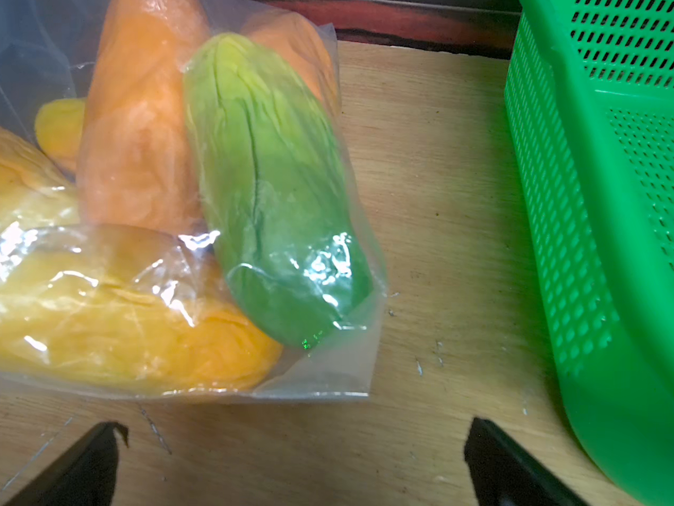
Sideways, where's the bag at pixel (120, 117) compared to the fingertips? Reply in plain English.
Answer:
My estimate is 60 mm to the left.
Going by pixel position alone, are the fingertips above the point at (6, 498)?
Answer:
Yes.
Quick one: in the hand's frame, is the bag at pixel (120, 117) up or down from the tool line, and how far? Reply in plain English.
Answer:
Shift 65 mm up.
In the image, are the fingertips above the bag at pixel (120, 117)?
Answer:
No.
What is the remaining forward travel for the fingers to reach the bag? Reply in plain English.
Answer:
About 71 mm, forward only.
